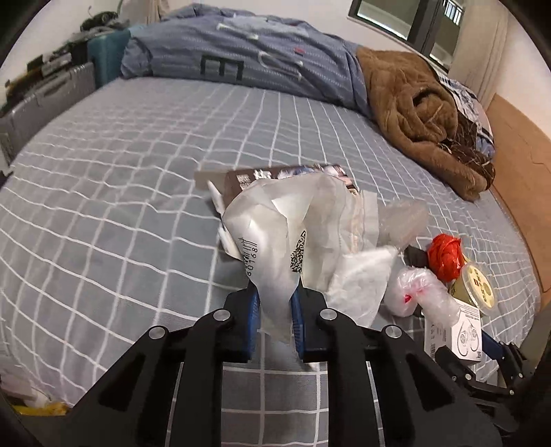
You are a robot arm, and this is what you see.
- depth check: the point at x=139, y=107 vs the checked bedsheet located at x=103, y=172, which is farther
- the point at x=139, y=107
- Note to self: check how much farther the point at x=212, y=217 is from the camera than the point at x=135, y=322.
- about 8.9 cm
- How far from the point at x=364, y=345 is the point at x=211, y=169?
- about 27.5 cm
